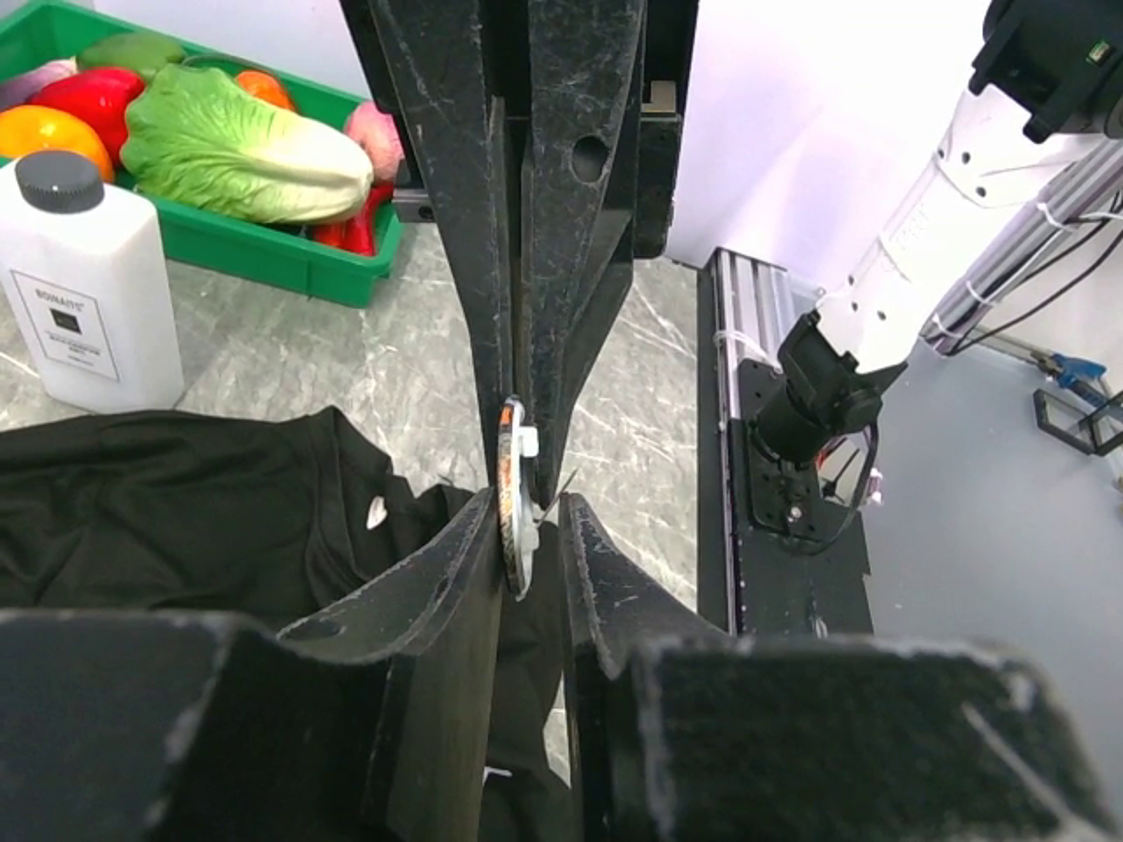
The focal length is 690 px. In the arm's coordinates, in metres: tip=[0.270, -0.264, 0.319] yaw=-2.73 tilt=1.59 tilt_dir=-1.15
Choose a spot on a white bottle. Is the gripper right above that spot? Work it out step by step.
White bottle: at (83, 272)
Going straight down, the gripper lands at: (400, 804)
Offset right in the picture ~ -0.214 m
Offset up in the picture ~ 0.206 m
Picture right, in the arm's axes = (cos(yaw), sin(yaw)) = (cos(-2.73), sin(-2.73)) = (-0.916, -0.400)
Picture up, in the arm's axes = (-sin(yaw), cos(yaw)) = (0.400, -0.916)
Move = offset right * picture right + offset up * picture up = -0.214 * (-0.916, -0.400) + 0.206 * (0.400, -0.916) = (0.278, -0.103) m
New position = tip + move = (0.270, -0.264) + (0.278, -0.103) = (0.548, -0.367) m
Length of the move = sqrt(0.278**2 + (-0.103)**2) = 0.296 m
Lined up (within 0.02 m)? 0.296 >= 0.02, so no
